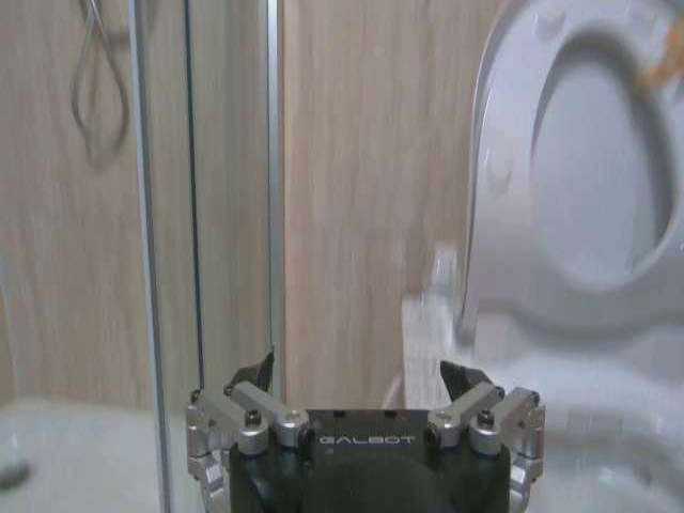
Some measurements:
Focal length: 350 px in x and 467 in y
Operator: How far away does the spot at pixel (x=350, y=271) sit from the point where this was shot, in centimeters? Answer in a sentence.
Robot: The z-distance from the camera to the spot at pixel (x=350, y=271) is 86.8 cm.
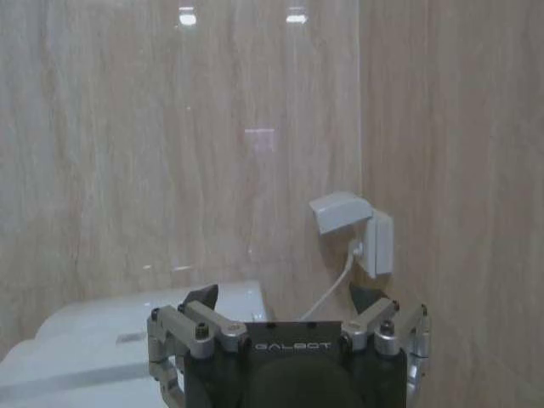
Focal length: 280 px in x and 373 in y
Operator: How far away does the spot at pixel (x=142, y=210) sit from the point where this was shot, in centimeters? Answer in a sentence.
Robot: The z-distance from the camera to the spot at pixel (x=142, y=210) is 62.0 cm.
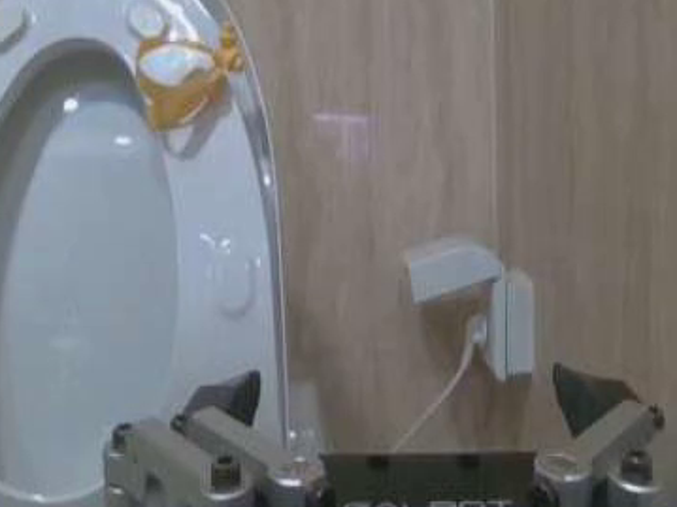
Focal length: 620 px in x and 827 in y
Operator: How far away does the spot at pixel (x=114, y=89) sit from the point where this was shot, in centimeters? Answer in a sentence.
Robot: The z-distance from the camera to the spot at pixel (x=114, y=89) is 60.0 cm.
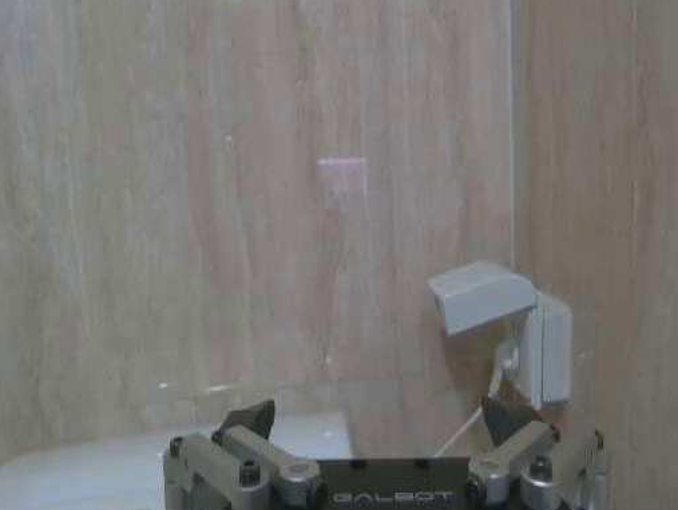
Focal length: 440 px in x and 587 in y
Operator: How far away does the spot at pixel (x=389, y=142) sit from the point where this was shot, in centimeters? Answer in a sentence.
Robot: The z-distance from the camera to the spot at pixel (x=389, y=142) is 60.0 cm.
